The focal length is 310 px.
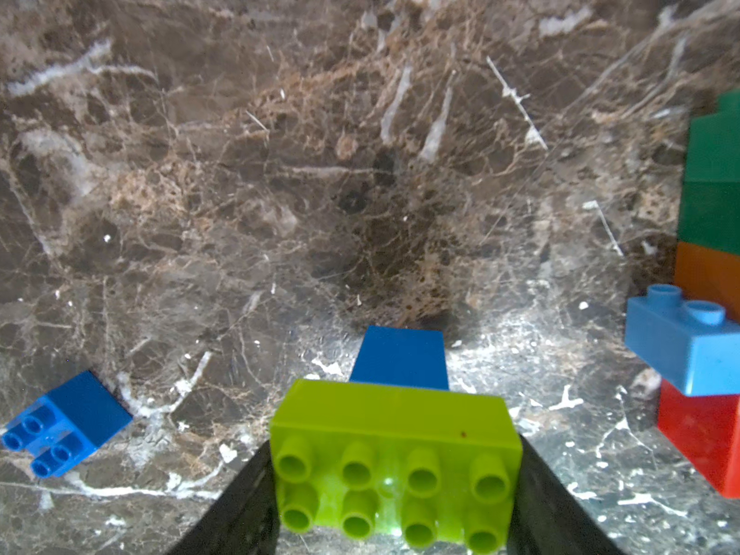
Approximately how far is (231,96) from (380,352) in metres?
0.104

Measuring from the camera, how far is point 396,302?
0.425 feet

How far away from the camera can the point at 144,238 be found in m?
0.140

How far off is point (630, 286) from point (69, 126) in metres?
0.227

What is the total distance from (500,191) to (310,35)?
0.084 meters

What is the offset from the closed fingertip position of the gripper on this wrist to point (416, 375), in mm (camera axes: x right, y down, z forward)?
(8, -19, 11)

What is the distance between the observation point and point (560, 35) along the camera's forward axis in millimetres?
96

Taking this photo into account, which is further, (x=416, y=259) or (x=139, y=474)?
(x=139, y=474)

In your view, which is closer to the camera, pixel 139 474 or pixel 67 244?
pixel 67 244

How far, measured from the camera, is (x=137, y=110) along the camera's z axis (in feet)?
0.411

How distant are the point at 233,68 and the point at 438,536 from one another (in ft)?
0.507

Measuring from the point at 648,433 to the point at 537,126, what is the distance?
132 mm

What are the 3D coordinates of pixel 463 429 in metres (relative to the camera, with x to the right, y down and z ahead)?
(0.024, 0.036, 0.078)

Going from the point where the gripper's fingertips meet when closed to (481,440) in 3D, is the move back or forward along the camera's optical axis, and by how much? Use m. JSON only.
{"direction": "back", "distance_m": 0.019}

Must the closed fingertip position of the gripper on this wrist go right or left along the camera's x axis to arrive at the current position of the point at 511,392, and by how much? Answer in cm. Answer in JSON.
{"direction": "right", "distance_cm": 5.5}

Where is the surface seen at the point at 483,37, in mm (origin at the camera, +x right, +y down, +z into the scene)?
(38, -74, 100)

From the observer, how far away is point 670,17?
9.0 centimetres

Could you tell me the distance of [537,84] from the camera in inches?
3.97

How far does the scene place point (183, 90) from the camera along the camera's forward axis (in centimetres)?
12.1

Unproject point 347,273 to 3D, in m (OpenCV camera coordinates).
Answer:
(-0.009, -0.002, 0.130)

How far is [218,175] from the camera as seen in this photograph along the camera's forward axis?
127 millimetres

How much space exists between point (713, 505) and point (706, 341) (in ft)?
0.369

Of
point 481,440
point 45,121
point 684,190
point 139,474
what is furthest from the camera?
point 139,474

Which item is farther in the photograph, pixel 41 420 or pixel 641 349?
pixel 41 420

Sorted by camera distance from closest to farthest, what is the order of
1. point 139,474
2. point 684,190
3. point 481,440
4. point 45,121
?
point 481,440 < point 684,190 < point 45,121 < point 139,474

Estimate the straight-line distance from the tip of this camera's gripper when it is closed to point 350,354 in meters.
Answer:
0.051

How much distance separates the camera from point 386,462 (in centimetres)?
7.9
